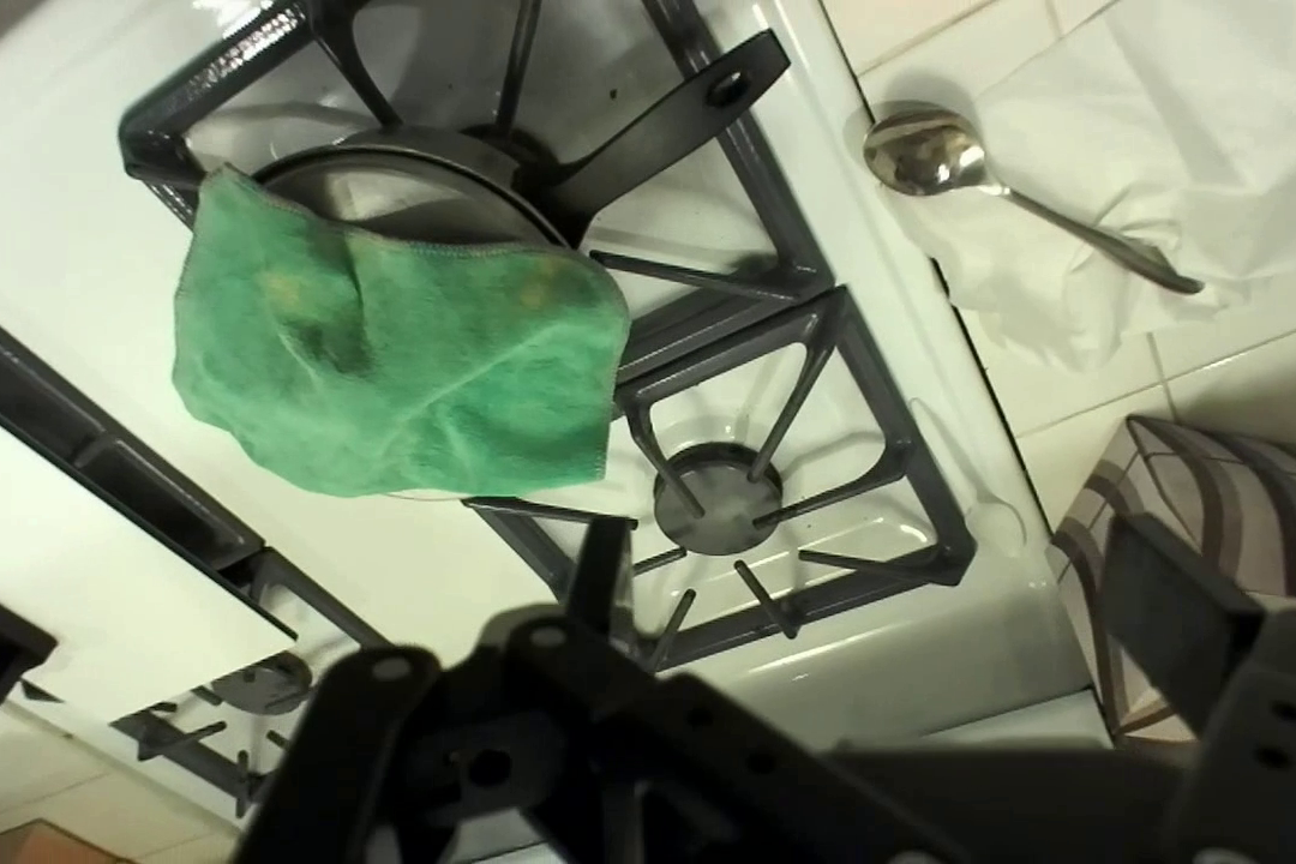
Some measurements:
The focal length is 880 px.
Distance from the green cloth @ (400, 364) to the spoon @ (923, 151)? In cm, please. Straight line: 23.5 cm.
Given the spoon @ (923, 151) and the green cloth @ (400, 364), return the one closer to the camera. The green cloth sits closer.
